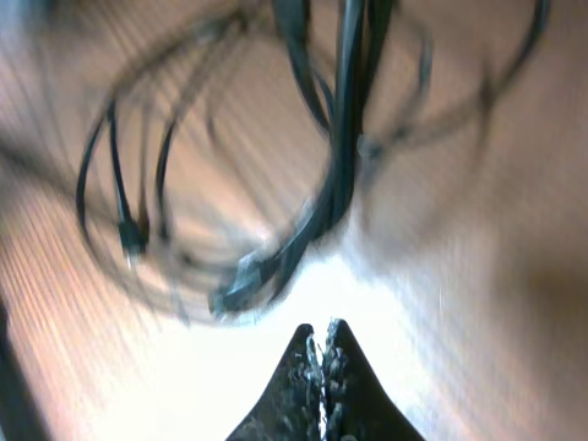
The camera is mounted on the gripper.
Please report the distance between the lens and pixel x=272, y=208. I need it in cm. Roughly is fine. 20 centimetres.
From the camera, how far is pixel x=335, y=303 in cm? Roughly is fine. 18 centimetres.
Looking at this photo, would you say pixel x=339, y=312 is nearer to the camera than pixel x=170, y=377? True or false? True.
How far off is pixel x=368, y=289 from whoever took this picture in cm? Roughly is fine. 17 centimetres.
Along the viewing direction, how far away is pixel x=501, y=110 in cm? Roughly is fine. 15 centimetres.
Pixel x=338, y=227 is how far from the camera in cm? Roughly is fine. 18 centimetres.
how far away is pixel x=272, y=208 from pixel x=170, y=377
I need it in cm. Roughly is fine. 11 centimetres.
